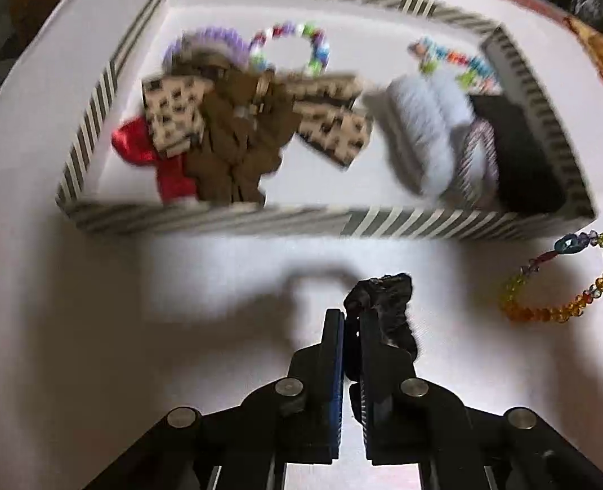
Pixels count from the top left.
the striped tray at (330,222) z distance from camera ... 165 millimetres
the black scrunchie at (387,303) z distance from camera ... 125 millimetres
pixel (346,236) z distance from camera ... 184 millimetres
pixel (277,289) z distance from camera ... 174 millimetres
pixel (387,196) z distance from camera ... 200 millimetres
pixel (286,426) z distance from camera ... 74 millimetres
